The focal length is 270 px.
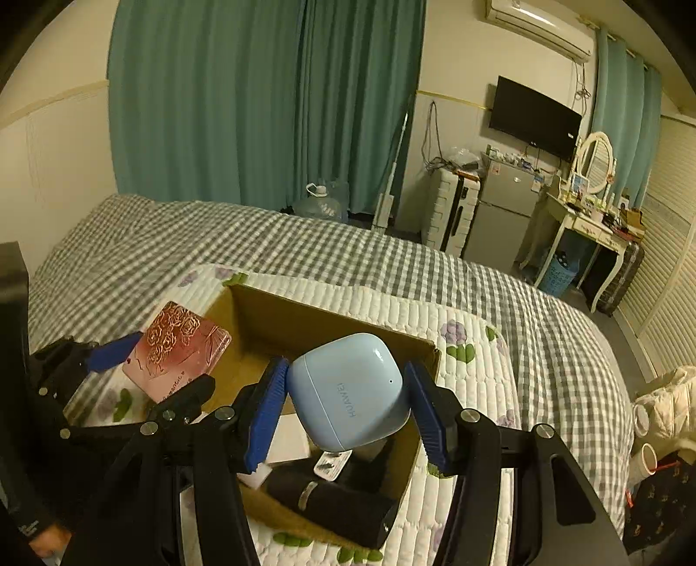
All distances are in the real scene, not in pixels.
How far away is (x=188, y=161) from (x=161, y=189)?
200 millimetres

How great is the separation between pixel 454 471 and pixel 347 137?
2246 millimetres

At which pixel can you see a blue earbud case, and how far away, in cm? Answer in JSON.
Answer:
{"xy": [348, 392], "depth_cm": 10.2}

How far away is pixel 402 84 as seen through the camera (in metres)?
1.567

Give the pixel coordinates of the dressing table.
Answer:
[596, 218]

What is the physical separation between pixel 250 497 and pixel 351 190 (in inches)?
86.88

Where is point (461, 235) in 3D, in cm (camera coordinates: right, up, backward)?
(76.2, 38.3, -167.1)

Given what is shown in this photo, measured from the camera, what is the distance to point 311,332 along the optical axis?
278mm

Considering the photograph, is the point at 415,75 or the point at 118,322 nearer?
the point at 118,322

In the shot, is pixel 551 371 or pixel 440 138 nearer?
pixel 551 371

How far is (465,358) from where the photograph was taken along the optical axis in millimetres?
338

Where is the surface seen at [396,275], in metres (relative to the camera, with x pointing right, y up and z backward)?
(0.083, 0.029, -0.451)

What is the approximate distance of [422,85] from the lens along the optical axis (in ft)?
4.855

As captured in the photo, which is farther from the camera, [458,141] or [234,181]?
[458,141]

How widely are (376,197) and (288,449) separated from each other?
2.156 meters

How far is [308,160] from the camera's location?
2.063m

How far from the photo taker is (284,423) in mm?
251

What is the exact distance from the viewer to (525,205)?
143.8cm

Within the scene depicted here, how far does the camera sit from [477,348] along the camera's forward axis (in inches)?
13.83
